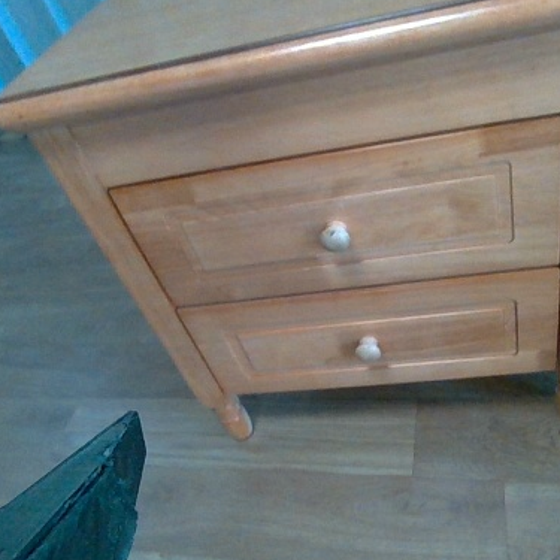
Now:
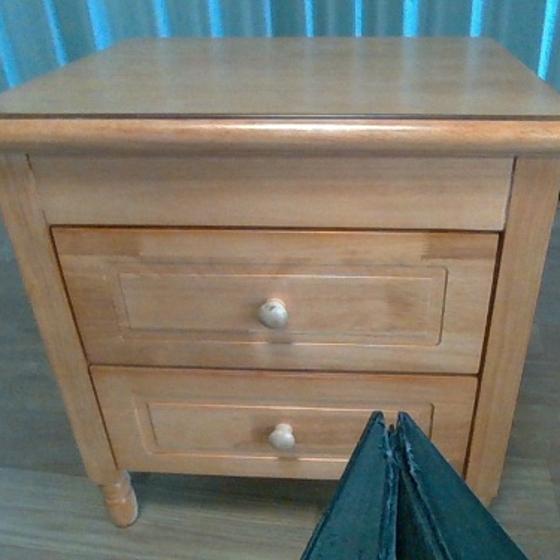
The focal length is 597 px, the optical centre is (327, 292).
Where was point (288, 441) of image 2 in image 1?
[375, 352]
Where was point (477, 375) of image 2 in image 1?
[558, 265]
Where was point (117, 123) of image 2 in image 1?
[140, 78]
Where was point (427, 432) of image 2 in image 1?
[514, 327]
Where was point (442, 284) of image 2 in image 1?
[507, 179]
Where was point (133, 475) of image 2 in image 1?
[241, 397]
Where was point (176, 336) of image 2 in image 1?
[249, 271]
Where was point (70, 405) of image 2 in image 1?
[169, 345]
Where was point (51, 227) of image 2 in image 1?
[108, 190]
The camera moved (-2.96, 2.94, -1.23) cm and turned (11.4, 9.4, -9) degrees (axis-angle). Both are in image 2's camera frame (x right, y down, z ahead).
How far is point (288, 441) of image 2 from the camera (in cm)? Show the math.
Same point in image 1: (375, 352)
Lens distortion: small
Corrected for the turn = (375, 352) rotated by (-11.4, -9.4, 9) degrees = (257, 475)
Disparity in y = 475 - 441 = 34 px
Pixels from centre = 475 - 292 = 183 px
Depth = (focal length * move down - pixels from centre * move ahead) / disparity = (597 * 2.94 - 183 * (-1.23)) / 34 = (1755.18 - (-225.09)) / 34 = 1980.27 / 34 = 58.2 cm
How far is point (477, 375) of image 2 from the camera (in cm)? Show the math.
Same point in image 1: (558, 265)
Lens distortion: small
Corrected for the turn = (558, 265) rotated by (-11.4, -9.4, 9) degrees = (446, 411)
Disparity in y = 411 - 375 = 36 px
Pixels from centre = 411 - 292 = 119 px
Depth = (focal length * move down - pixels from centre * move ahead) / disparity = (597 * 2.94 - 119 * (-1.23)) / 36 = (1755.18 - (-146.37)) / 36 = 1901.55 / 36 = 52.8 cm
